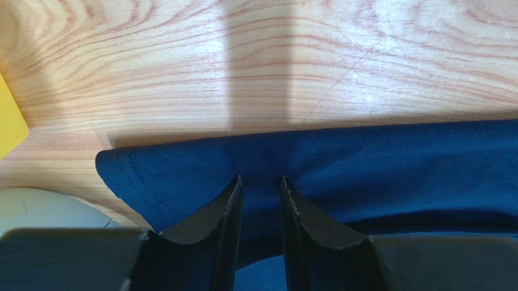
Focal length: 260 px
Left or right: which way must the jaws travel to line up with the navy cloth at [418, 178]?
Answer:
Right, judging by the image.
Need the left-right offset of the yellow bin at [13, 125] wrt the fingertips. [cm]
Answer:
Around 12.5 cm left.
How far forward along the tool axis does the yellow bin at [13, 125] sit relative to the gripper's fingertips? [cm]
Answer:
Around 1.0 cm to go.
